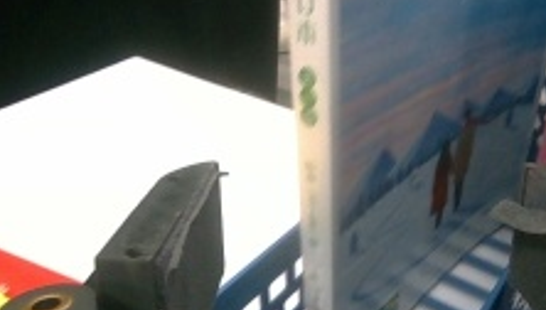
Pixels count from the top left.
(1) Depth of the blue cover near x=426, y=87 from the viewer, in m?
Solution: I'd estimate 0.221 m.
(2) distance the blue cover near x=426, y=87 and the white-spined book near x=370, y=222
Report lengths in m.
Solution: About 0.062 m apart.
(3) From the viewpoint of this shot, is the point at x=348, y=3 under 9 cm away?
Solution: No.
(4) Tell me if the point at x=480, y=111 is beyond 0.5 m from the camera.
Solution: No.
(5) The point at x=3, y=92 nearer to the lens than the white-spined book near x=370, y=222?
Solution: No.
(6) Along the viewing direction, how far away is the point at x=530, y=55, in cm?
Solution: Close to 28.4 cm.
